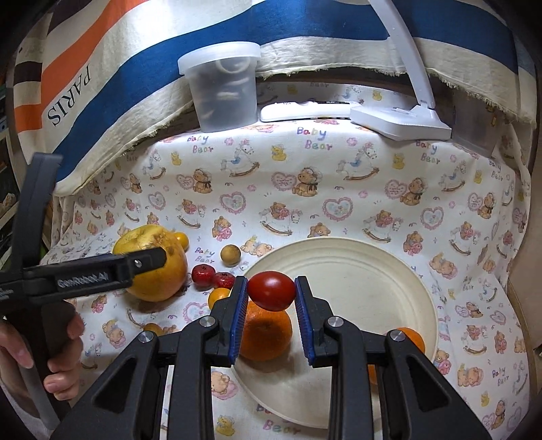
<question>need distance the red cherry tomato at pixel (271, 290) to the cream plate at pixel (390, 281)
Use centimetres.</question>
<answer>15.8</answer>
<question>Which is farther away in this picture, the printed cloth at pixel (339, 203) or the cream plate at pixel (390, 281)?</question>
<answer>printed cloth</answer>
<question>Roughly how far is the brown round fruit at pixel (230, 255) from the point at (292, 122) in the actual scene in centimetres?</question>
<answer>16.9</answer>
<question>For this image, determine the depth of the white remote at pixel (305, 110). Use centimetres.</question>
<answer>22.5</answer>
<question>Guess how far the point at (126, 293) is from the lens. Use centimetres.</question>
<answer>21.4</answer>
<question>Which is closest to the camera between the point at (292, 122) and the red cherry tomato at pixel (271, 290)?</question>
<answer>red cherry tomato at pixel (271, 290)</answer>
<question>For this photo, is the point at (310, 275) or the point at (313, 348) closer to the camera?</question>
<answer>point at (313, 348)</answer>
